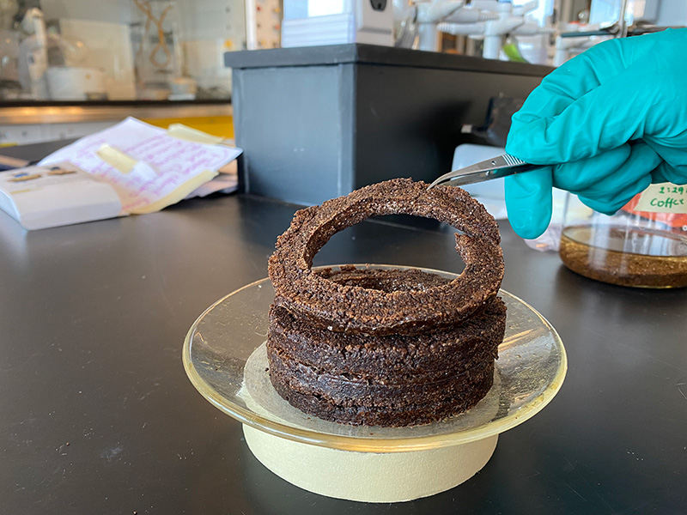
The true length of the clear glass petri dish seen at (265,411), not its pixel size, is 15 cm.
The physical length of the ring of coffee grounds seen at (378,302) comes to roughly 9 cm.
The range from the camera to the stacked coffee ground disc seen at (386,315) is 28 cm.
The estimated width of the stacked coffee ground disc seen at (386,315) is 9 cm.
